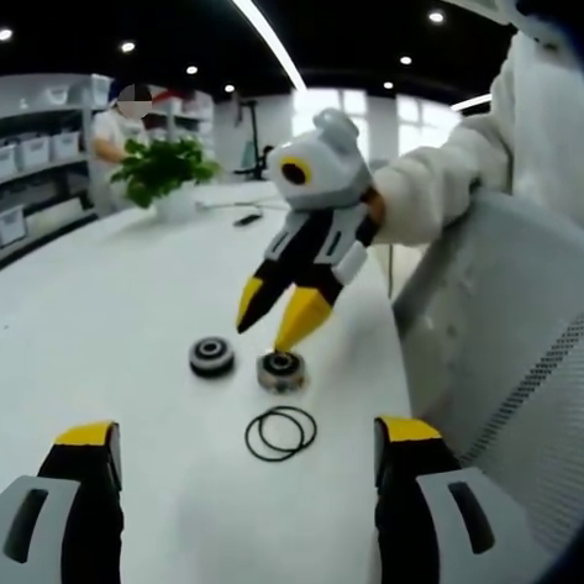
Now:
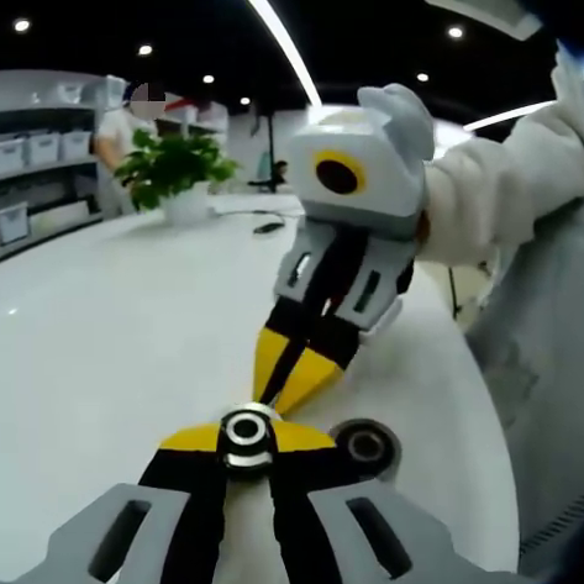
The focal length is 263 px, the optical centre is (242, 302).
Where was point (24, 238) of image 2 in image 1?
[22, 239]
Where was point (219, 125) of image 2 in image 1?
[204, 114]
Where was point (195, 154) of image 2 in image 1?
[181, 159]
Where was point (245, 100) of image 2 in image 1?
[229, 88]
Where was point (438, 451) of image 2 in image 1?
[343, 374]
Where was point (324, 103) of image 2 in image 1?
[308, 86]
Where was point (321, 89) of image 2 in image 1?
[305, 74]
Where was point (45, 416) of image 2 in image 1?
[88, 366]
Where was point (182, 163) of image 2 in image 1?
[169, 167]
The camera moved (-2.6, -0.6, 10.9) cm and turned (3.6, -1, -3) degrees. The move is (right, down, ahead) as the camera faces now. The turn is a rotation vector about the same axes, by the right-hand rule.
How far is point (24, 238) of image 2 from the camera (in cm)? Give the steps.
Match in image 1: (22, 239)
Lens distortion: too large to triangulate
Depth by eye ≈ 148.8 cm
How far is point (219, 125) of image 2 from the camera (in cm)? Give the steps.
Match in image 1: (204, 114)
Lens distortion: too large to triangulate
Depth by eye ≈ 352.4 cm
